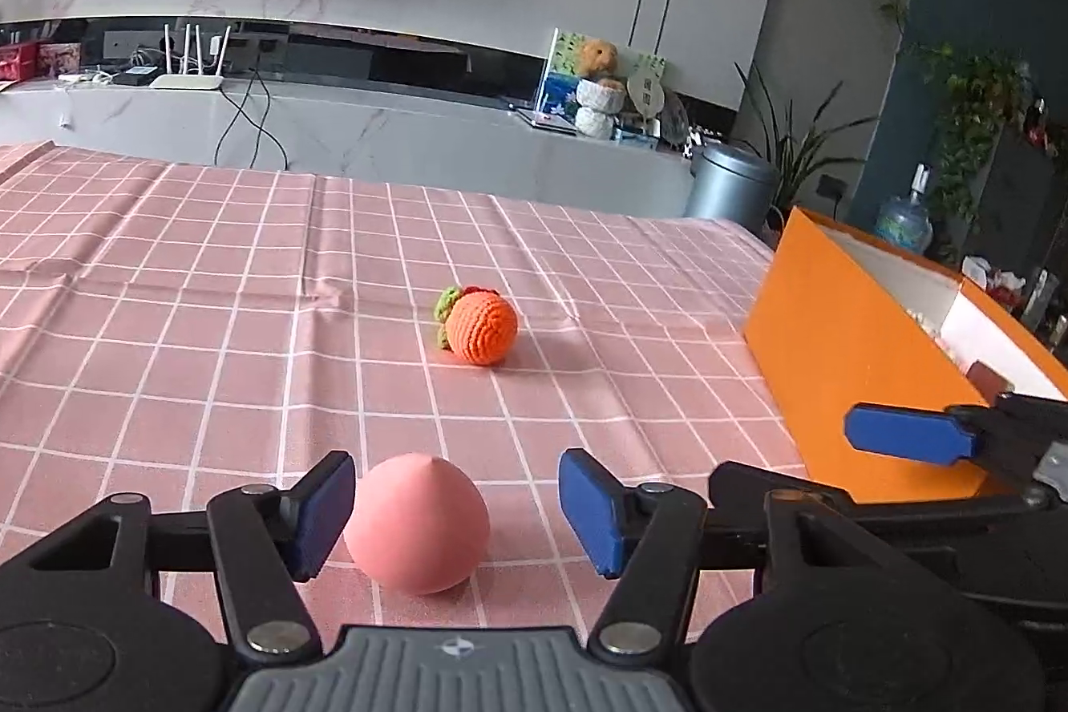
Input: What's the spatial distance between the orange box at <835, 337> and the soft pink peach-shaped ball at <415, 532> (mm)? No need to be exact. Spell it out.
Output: Two hundred eighty-five millimetres
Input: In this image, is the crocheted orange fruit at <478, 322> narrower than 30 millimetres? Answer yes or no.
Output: No
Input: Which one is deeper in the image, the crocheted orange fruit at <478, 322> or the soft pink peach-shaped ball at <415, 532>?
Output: The crocheted orange fruit
